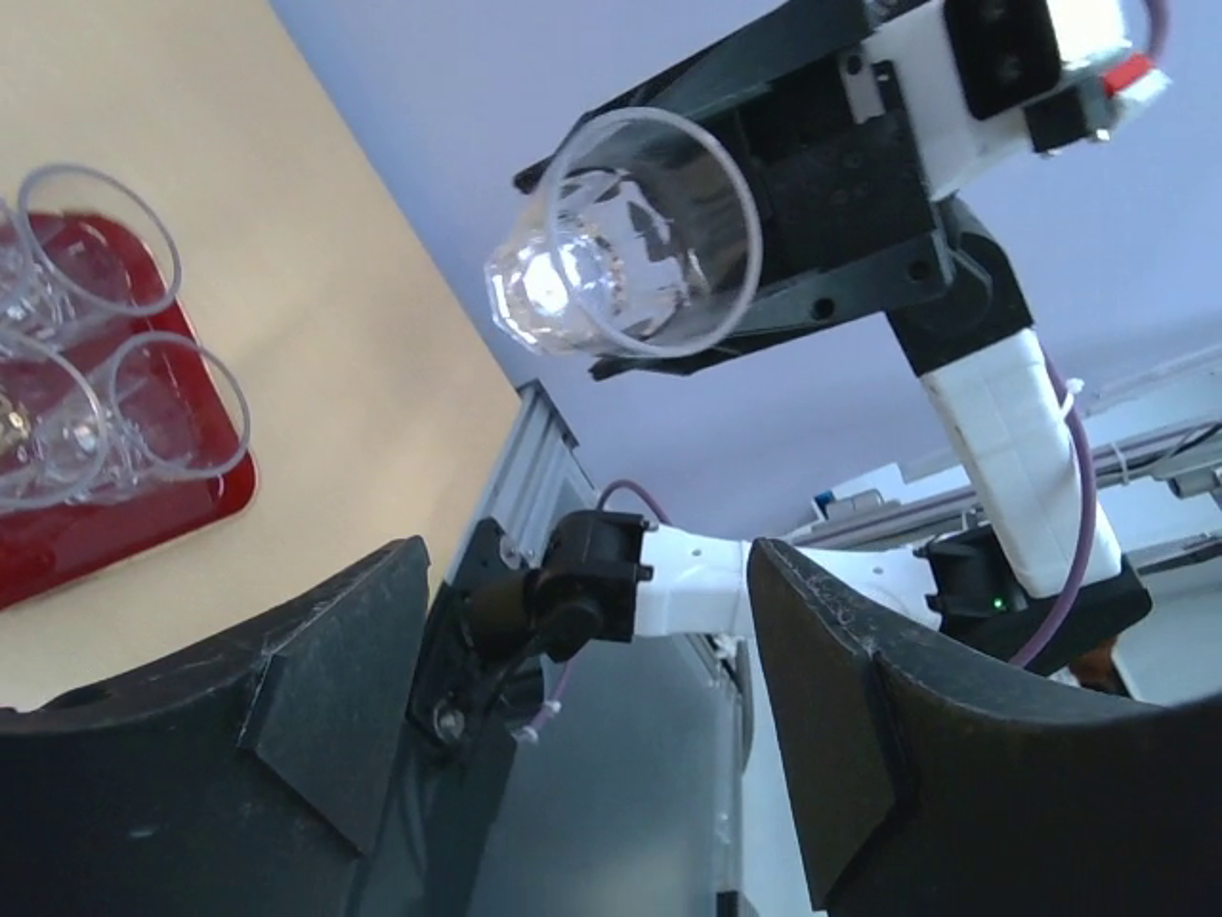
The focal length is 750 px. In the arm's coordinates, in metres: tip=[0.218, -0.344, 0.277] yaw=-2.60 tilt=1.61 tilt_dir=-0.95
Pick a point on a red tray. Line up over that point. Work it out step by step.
Red tray: at (58, 545)
Going straight down, the gripper lands: left of the picture
Error right in the picture ≈ -0.002 m
Error up in the picture ≈ 0.100 m
Picture right, in the arm's axes = (cos(yaw), sin(yaw)) = (cos(-2.60), sin(-2.60)) = (-0.857, -0.516)
Picture up, in the arm's axes = (-sin(yaw), cos(yaw)) = (0.516, -0.857)
Move = error right · picture right + error up · picture up = -0.002 · (-0.857, -0.516) + 0.100 · (0.516, -0.857) = (0.053, -0.085) m
Target = tip + move = (0.218, -0.344) + (0.053, -0.085) = (0.271, -0.429) m
Length of the move = √(0.053² + (-0.085)²) = 0.100 m
Lined up before the move (within 0.02 m)? 0.100 ≥ 0.02, so no
